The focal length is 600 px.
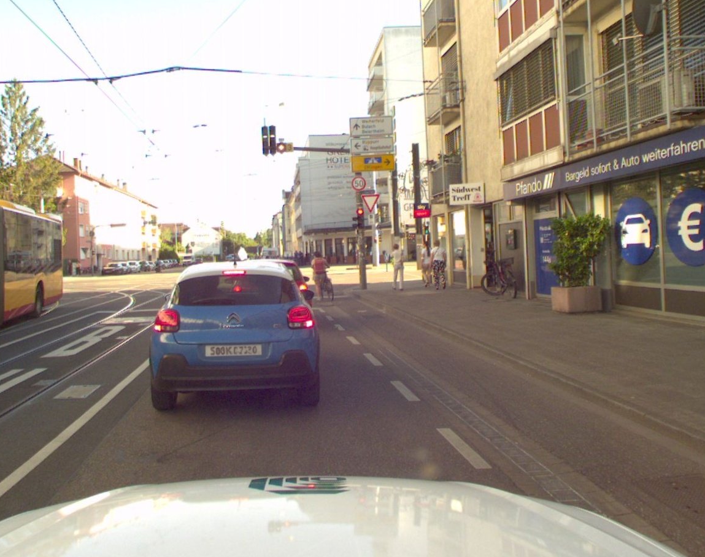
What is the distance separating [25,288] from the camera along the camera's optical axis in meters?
14.0

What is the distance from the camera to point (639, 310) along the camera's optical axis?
11.3 metres

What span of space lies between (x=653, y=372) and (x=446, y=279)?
13.3 meters

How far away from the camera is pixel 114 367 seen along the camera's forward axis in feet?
26.9

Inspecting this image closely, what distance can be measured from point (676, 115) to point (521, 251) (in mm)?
7089

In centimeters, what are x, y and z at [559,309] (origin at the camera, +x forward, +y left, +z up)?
(1220, -394, -58)

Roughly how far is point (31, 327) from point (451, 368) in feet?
32.6

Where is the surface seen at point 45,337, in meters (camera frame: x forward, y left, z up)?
(11.41, 6.22, -1.16)

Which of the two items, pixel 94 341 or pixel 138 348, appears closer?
pixel 138 348

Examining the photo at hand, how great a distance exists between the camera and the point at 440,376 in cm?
743

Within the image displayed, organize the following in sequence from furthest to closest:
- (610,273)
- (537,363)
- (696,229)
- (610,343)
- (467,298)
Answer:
(467,298) → (610,273) → (696,229) → (610,343) → (537,363)

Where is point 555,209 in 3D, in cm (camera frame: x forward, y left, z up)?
(1407, -451, 158)

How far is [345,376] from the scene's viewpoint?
7415mm

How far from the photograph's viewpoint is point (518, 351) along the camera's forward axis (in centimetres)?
828

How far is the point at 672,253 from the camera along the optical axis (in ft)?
33.9

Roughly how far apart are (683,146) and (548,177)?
408 cm

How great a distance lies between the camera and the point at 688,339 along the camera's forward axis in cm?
837

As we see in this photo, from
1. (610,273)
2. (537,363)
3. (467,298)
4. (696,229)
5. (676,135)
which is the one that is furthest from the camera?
(467,298)

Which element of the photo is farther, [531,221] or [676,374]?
[531,221]

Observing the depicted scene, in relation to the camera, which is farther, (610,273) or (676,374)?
(610,273)

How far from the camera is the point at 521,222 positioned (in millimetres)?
15845

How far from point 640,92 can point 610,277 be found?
364 centimetres

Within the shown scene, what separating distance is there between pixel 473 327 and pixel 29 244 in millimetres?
13926
